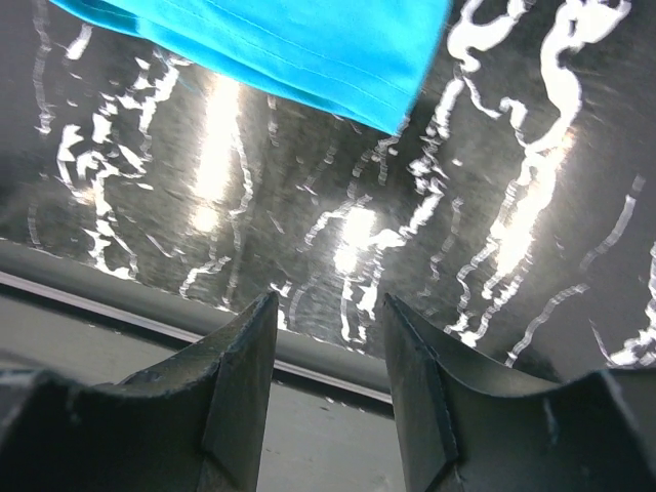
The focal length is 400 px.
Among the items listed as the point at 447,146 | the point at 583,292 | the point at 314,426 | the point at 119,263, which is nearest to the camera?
the point at 447,146

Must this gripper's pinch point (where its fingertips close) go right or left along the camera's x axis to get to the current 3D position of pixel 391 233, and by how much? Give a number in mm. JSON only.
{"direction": "right", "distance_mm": 33}

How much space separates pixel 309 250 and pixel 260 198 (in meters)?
0.039

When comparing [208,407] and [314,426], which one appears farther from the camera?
[314,426]

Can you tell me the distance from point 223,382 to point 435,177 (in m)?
0.154

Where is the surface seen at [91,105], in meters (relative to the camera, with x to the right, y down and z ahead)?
(-0.123, -0.074, 0.203)

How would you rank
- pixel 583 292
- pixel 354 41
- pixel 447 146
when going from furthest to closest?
pixel 583 292 > pixel 447 146 > pixel 354 41

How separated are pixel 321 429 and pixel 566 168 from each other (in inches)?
8.72

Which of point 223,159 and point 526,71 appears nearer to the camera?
point 526,71

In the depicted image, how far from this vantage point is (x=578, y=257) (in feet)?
0.687

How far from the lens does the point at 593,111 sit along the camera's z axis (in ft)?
0.588

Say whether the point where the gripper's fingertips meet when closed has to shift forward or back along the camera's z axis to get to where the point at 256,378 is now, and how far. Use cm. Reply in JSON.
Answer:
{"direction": "back", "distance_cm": 3.8}

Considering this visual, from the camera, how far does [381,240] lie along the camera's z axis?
21.7 centimetres

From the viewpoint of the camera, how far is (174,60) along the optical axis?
19.0 centimetres

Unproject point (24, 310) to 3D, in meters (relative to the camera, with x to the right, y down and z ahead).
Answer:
(-0.206, 0.040, 0.265)

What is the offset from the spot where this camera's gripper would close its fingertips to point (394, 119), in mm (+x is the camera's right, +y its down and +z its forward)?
(29, -76, 25)

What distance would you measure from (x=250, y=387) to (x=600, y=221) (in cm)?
19.0

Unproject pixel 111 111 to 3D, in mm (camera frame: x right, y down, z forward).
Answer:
(-113, -71, 203)

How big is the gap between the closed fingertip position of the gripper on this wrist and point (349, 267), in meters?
0.078

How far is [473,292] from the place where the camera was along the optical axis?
0.225 m

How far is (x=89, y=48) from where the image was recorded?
0.191m

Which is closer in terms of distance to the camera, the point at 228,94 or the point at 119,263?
the point at 228,94

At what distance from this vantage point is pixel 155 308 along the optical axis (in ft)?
0.852

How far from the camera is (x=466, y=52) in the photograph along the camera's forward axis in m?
0.175

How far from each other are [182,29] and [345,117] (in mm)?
78

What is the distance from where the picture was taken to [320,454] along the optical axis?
28.7 cm

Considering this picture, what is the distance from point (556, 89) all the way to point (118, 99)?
20.9cm
